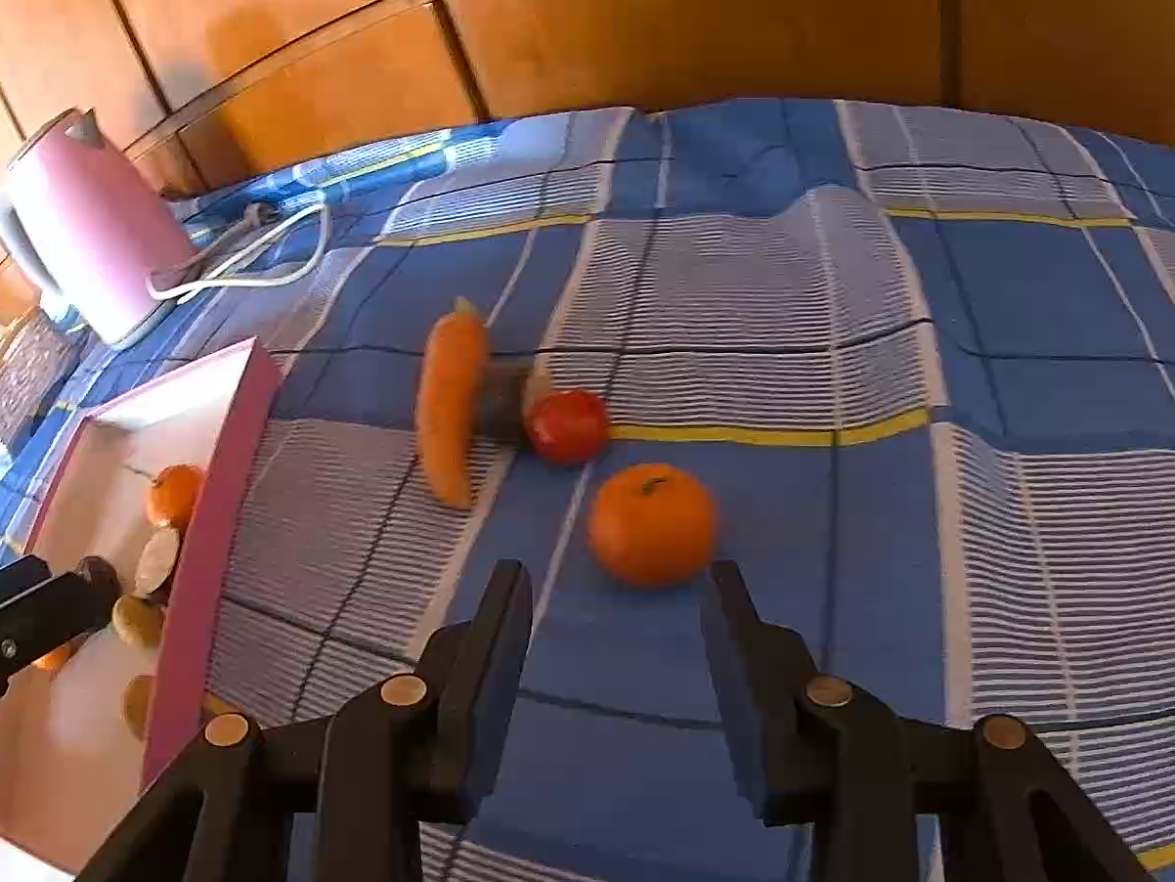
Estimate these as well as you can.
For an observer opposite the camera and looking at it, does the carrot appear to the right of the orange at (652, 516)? yes
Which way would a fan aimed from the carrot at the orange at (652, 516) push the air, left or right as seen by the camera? right
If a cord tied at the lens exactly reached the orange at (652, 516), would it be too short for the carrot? yes
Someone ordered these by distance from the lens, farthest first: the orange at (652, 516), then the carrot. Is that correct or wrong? wrong
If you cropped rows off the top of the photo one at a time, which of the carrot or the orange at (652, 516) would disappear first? the carrot
